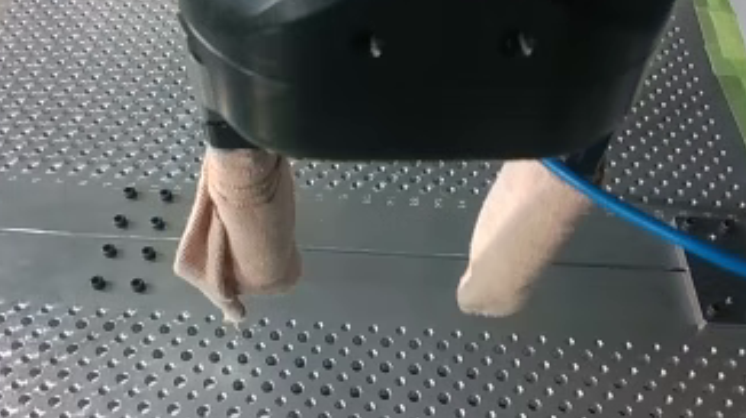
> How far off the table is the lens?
43.9 cm.
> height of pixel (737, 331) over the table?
0.0 cm.
